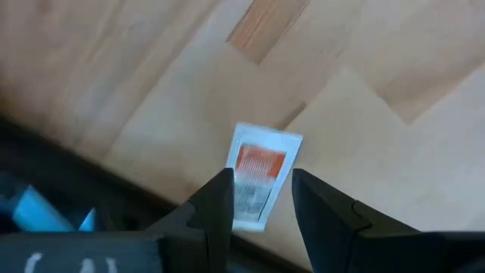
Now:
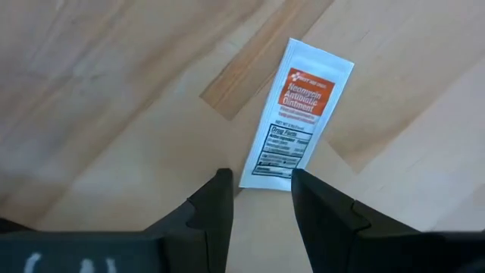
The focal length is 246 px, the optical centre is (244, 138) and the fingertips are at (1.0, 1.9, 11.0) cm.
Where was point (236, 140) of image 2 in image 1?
[269, 84]
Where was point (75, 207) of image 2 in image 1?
[128, 149]
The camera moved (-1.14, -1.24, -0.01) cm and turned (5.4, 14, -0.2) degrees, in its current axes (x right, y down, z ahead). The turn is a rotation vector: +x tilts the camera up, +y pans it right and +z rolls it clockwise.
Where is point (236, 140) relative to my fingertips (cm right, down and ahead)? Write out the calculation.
Match in image 1: (269, 84)
Lens distortion: small
Corrected for the turn = (269, 84) rotated by (-5.4, -14, 0.2) degrees = (209, 108)
Shift in y = 108 − 140 = -32 px
Pixels from centre = 108 − 138 = -30 px
Depth = (focal length × move down − pixels from centre × move ahead) ÷ shift = (246 × (-1.24) − (-30) × (-0.01)) ÷ (-32) = (-305.04 − 0.3) ÷ (-32) = -305.34 ÷ (-32) = 9.5 cm
Right of the camera = (x − centre x) × depth ÷ focal length = (236 − 244) × 9.5 ÷ 246 = -0.3 cm
Down from the camera = (y − centre y) × depth ÷ focal length = (140 − 138) × 9.5 ÷ 246 = 0.1 cm
Offset = (right, down, depth) − fingertips = (-0.3, 0.1, 9.5) − (1.0, 1.9, 11.0) = (-1.3, -1.8, -1.5) cm
Would closing now pinch that exact spot? no
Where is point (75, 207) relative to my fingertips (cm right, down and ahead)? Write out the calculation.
Match in image 1: (128, 149)
Lens distortion: small
Corrected for the turn = (128, 149) rotated by (-5.4, -14, 0.2) degrees = (41, 176)
Shift in x = 41 − 75 = -34 px
Pixels from centre = 41 − 244 = -203 px
Depth = (focal length × move right − pixels from centre × move ahead) ÷ shift = (246 × (-1.14) − (-203) × (-0.01)) ÷ (-34) = (-280.44 − 2.03) ÷ (-34) = -282.47 ÷ (-34) = 8.3 cm
Right of the camera = (x − centre x) × depth ÷ focal length = (75 − 244) × 8.3 ÷ 246 = -5.7 cm
Down from the camera = (y − centre y) × depth ÷ focal length = (207 − 138) × 8.3 ÷ 246 = 2.3 cm
Offset = (right, down, depth) − fingertips = (-5.7, 2.3, 8.3) − (1.0, 1.9, 11.0) = (-6.7, 0.4, -2.7) cm
Would closing now pinch that exact spot? no
